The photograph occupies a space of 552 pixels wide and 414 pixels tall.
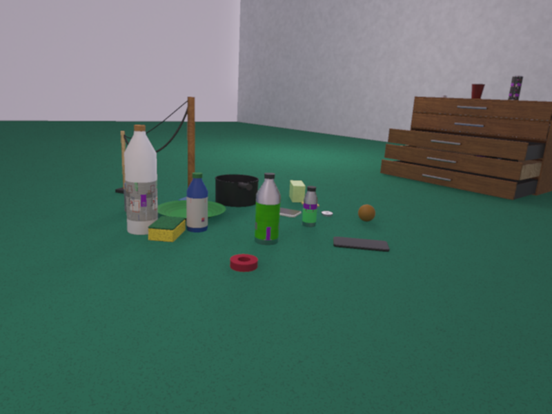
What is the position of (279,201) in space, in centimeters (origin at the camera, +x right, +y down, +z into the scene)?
(0.9, -1.5, 116.1)

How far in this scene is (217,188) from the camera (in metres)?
1.572

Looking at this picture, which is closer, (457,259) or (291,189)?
(457,259)

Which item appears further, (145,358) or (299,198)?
(299,198)

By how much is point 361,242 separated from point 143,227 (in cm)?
64.0

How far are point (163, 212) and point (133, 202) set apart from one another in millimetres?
206

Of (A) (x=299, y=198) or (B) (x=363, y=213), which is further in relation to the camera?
(A) (x=299, y=198)

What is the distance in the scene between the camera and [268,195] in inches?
44.90

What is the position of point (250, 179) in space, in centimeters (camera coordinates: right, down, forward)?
(-10.2, -11.4, 167.7)

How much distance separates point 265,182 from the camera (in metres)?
1.154

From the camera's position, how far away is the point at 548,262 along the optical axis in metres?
1.159

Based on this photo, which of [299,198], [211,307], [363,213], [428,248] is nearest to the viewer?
[211,307]

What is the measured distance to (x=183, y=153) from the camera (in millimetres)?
2852

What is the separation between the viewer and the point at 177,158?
2629 millimetres

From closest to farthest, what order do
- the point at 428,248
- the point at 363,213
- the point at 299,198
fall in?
1. the point at 428,248
2. the point at 363,213
3. the point at 299,198

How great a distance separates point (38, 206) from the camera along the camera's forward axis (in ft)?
4.682

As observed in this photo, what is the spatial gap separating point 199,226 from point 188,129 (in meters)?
0.444

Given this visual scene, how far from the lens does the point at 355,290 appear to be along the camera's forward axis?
0.925 metres

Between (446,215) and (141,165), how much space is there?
1.136 metres

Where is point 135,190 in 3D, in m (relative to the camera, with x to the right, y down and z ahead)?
(-0.399, -0.048, 1.171)

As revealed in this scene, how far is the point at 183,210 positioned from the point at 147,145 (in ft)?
1.142

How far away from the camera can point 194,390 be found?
585mm

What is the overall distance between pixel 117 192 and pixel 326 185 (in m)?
0.959
